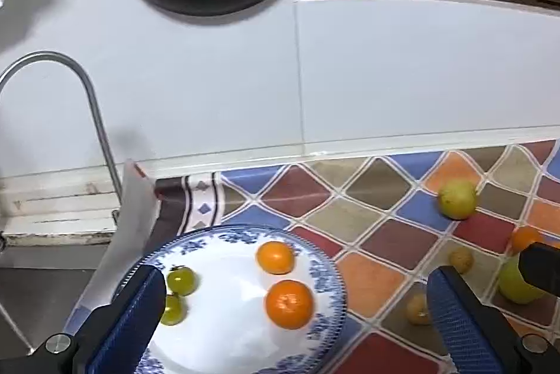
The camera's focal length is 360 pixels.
- Does moving the yellow-green fruit at pixel (456, 197) rightward, as the camera sees it, eat into the gap between it and the small orange at pixel (288, 304)?
- no
- If a flashlight at the small orange at pixel (288, 304) were aimed straight at the yellow-green fruit at pixel (456, 197), which way across the photo would its beam point, left or right?
- right
- Which of the yellow-green fruit at pixel (456, 197) or the small orange at pixel (288, 304) has the larger y coordinate if y increases upward in the image?
- the yellow-green fruit
